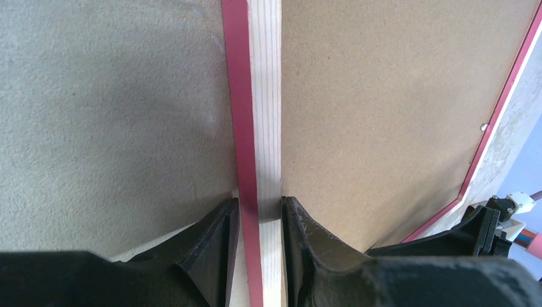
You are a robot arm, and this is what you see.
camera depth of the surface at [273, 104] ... 5 in.
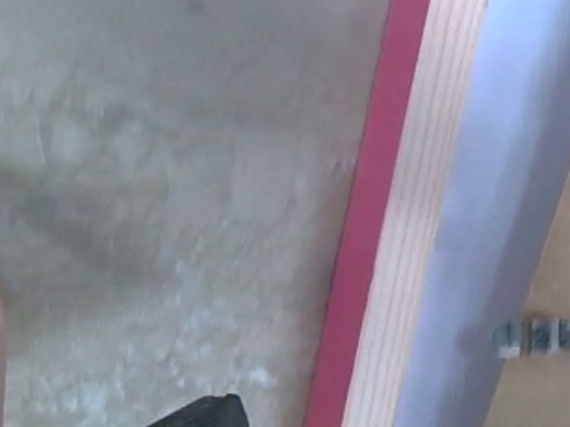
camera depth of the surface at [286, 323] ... 8 in.
